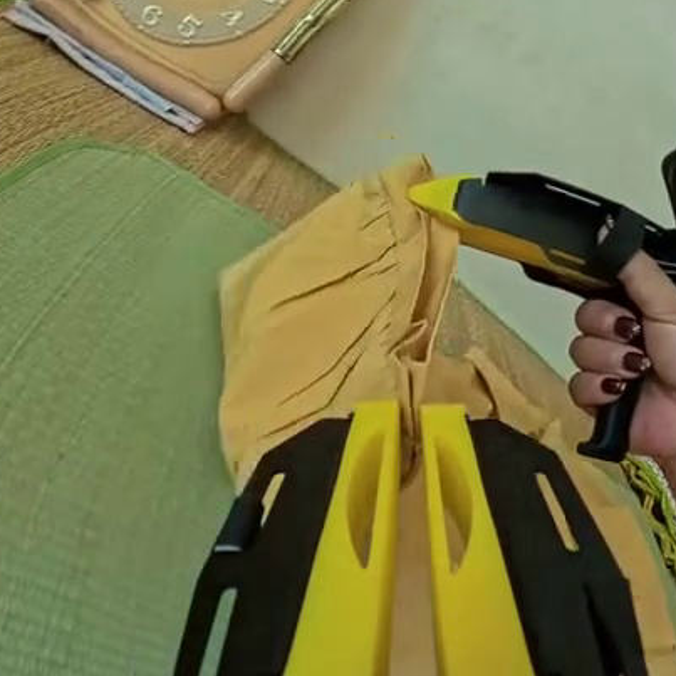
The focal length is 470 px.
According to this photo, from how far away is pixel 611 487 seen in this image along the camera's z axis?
0.949 metres

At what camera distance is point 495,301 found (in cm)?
100.2

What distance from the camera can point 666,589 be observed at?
78.1 cm

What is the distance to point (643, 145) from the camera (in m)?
0.754

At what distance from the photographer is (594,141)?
77.1 cm
